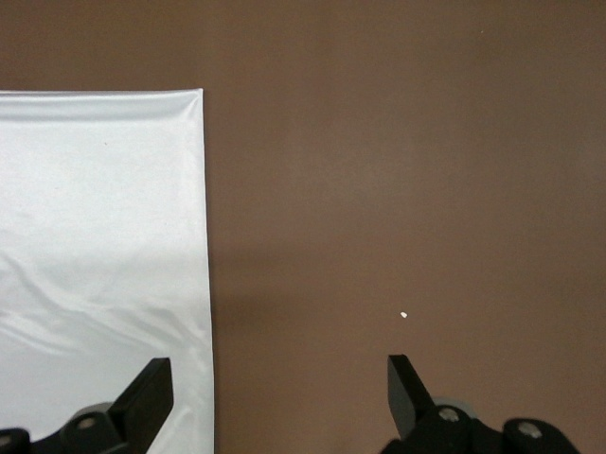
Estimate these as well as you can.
What's the distance between the surface at column 49, row 17 and the surface at column 61, row 51?
Options: 2.7 cm | 5.1 cm | 1.4 cm
5.1 cm
How far from the surface at column 248, row 217 is the surface at column 444, row 174?
Options: 11.1 cm | 18.6 cm | 31.2 cm
31.2 cm
Does the surface at column 49, row 17 sit beyond the 40 cm mark from the camera?
Options: Yes | No
Yes
Please compute the straight-line distance between the surface at column 94, row 288 and the surface at column 347, row 201.
Options: 15.7 cm | 25.4 cm | 41.2 cm
41.2 cm
In this picture, how far from the camera is the surface at column 94, row 288?
Options: 56.0 cm | 105.5 cm
56.0 cm
So is the surface at column 61, row 51 further from the camera than 20 cm, would you say?
Options: No | Yes
Yes
How far back from the lens is the surface at column 444, row 174?
Options: 57.0 cm | 174.9 cm | 306.4 cm | 99.9 cm
57.0 cm
